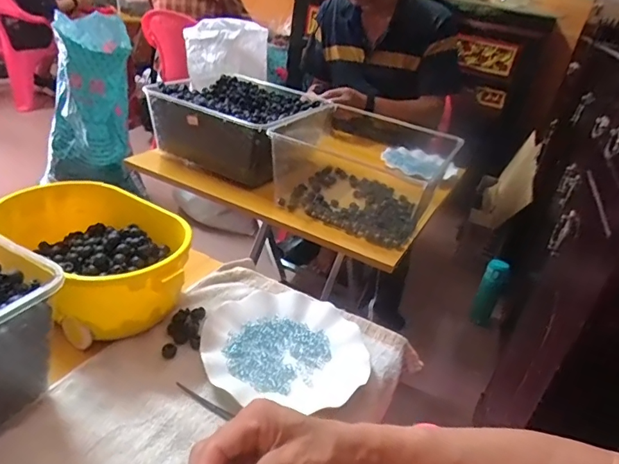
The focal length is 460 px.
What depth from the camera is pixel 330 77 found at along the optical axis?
1.696m

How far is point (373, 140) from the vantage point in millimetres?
1276

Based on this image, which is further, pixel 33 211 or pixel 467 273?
pixel 467 273

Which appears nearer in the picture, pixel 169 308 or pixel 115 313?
pixel 115 313

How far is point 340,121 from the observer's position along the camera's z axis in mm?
1275

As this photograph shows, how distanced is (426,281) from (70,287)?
154.2cm

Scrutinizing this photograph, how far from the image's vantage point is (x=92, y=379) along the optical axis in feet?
1.539

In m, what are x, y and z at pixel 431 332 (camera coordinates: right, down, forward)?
(0.478, 0.396, 1.816)

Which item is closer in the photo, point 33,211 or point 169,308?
point 169,308

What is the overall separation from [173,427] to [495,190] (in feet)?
5.499

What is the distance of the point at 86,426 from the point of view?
1.399 feet

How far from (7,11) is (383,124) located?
83.55 inches

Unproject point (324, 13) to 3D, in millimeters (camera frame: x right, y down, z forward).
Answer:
(48, -679, 1440)

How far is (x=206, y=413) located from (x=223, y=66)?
1.262 m

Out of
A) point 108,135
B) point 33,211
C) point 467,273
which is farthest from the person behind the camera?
point 467,273

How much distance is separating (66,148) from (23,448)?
55.71 inches

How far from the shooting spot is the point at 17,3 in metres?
2.307

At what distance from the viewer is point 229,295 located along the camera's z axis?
61.4 cm

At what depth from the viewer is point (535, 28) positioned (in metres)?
1.685

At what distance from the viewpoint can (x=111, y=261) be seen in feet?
1.788

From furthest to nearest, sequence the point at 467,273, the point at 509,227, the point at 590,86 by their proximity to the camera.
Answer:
the point at 467,273, the point at 509,227, the point at 590,86

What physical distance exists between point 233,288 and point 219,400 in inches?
7.39

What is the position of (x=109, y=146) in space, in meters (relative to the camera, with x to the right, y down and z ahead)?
(-0.682, -0.292, 1.578)
